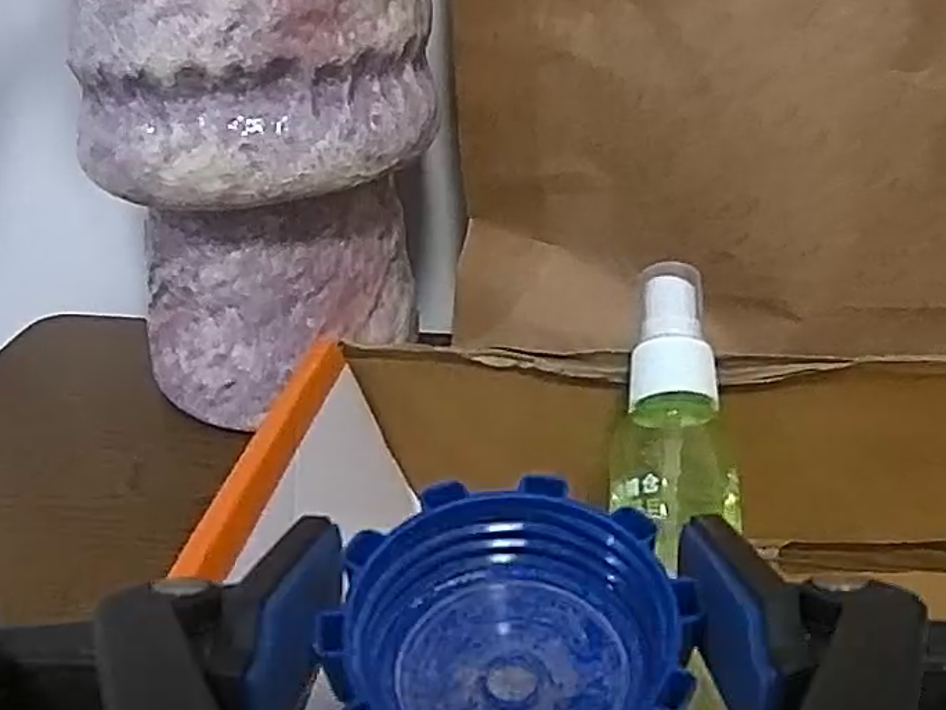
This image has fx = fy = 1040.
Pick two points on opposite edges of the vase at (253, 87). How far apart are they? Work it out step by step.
True size ≈ 12.3 cm
Edge pixels: (80, 102), (430, 73)
Apparent size = √((430 - 80)² + (102 - 73)²) = 351 px
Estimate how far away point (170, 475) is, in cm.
35.1
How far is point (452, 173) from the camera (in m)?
0.413
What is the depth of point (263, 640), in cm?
10.7
